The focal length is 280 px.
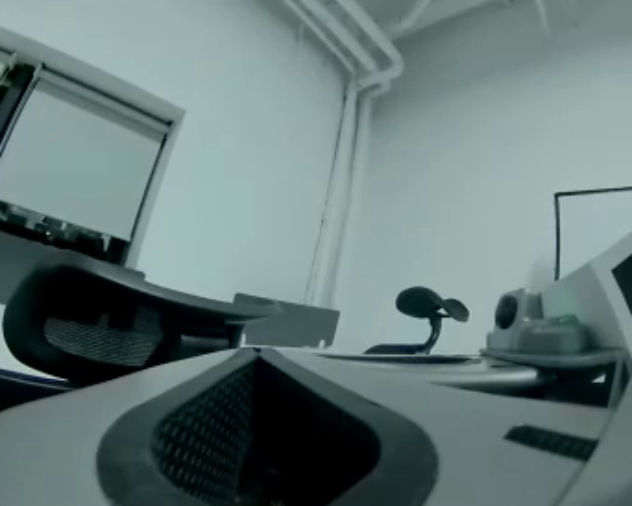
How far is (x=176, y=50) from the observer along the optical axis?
98.6 centimetres

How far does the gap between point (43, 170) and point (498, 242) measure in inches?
86.81

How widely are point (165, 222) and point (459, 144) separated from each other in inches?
68.99

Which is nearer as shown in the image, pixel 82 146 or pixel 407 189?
pixel 82 146

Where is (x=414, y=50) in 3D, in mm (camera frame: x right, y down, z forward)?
(896, -1620, 1975)

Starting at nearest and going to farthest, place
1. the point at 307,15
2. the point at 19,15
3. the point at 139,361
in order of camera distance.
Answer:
the point at 139,361 < the point at 19,15 < the point at 307,15

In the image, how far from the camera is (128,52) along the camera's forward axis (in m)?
0.825

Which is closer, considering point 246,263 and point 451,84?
point 246,263

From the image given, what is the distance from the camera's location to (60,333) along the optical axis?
0.695ft

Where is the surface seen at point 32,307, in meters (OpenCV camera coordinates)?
(-0.265, 0.065, 0.186)

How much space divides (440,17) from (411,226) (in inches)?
64.21

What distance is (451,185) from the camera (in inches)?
65.06

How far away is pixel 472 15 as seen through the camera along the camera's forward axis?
1.703 m

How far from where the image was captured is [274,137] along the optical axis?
1454 mm

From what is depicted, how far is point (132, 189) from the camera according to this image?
1.078 metres

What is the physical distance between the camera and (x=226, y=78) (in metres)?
1.198

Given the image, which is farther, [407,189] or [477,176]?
[407,189]

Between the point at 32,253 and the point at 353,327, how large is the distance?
66.63 inches

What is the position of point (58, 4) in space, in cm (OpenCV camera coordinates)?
(-100.3, -100.4, 55.4)

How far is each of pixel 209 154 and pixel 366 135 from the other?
50.99 inches

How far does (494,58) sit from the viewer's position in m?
1.576

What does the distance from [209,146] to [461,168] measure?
1.459m

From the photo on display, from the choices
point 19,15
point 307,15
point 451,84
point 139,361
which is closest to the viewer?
point 139,361
